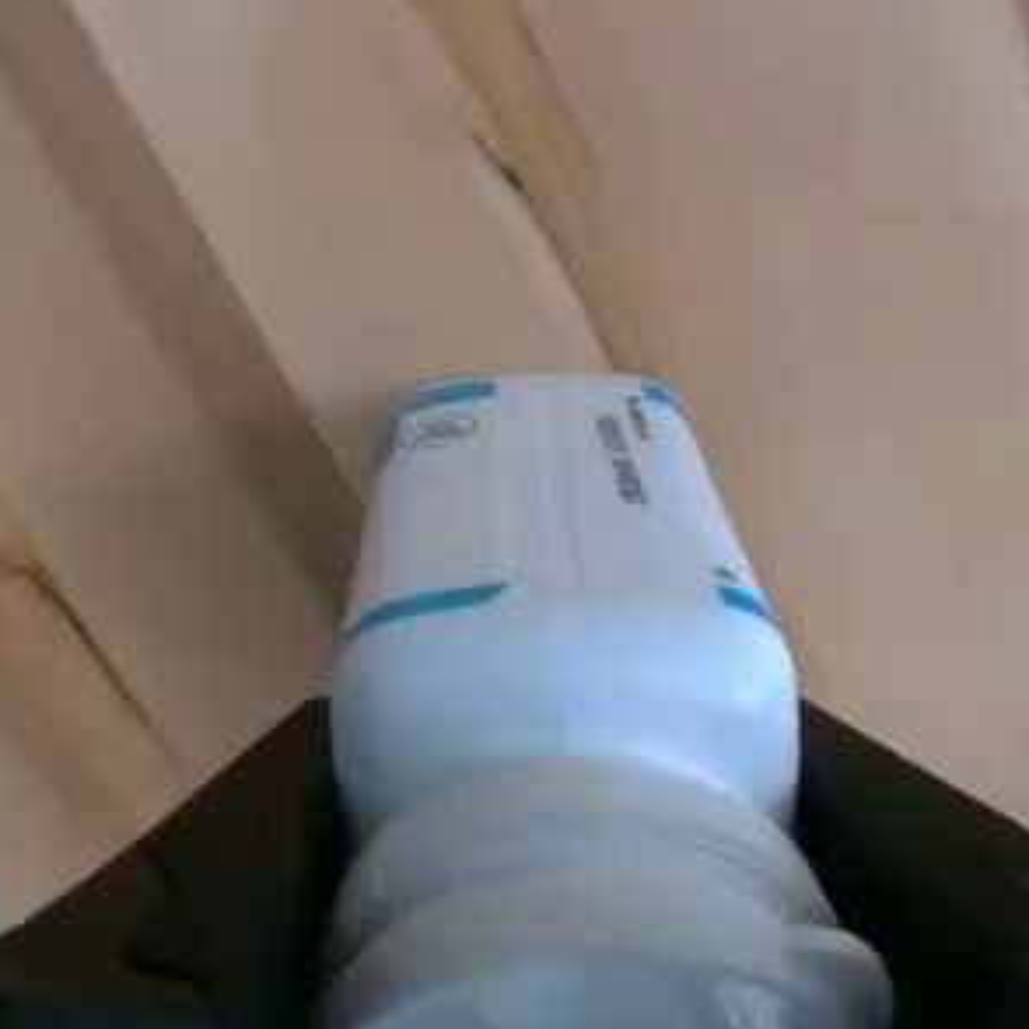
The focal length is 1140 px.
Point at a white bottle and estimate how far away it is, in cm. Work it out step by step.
Pixel: (561, 617)
Opposite edges: (353, 607), (762, 589)
Span in the image = √((762 - 353)² + (607 - 589)²) = 409 px
True span ≈ 3.2 cm
Depth = focal length × true span / span in the image = 1140 × 3.2 / 409 = 8.9 cm
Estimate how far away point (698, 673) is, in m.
0.080
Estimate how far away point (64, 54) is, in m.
0.123
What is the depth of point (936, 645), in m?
0.146
